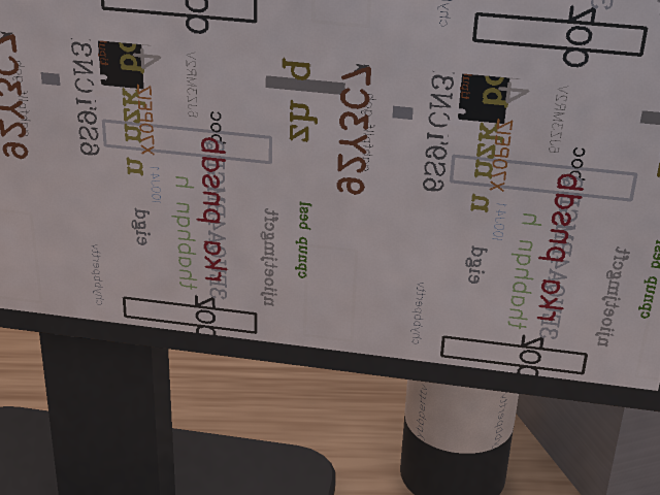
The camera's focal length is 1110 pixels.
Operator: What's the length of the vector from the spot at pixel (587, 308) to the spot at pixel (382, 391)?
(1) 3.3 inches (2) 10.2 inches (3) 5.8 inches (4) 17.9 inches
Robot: 2
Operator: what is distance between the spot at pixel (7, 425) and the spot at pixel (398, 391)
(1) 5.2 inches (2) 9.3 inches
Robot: 2
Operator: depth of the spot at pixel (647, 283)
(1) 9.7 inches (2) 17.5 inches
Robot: 2
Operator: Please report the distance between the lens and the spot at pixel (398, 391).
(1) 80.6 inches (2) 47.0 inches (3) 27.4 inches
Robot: 3
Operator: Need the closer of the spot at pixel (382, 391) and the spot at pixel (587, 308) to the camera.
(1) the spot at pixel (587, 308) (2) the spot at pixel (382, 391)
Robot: 1
